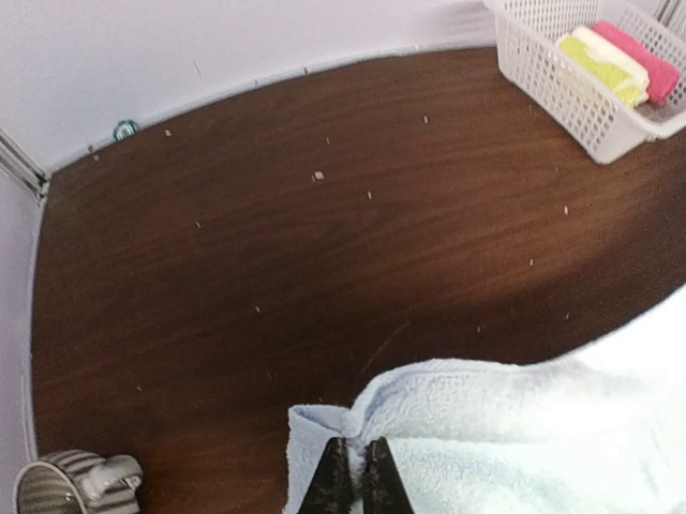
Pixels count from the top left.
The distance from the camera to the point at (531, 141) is 0.355 m.
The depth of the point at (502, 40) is 0.349 m.
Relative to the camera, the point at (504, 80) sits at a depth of 0.401 m.
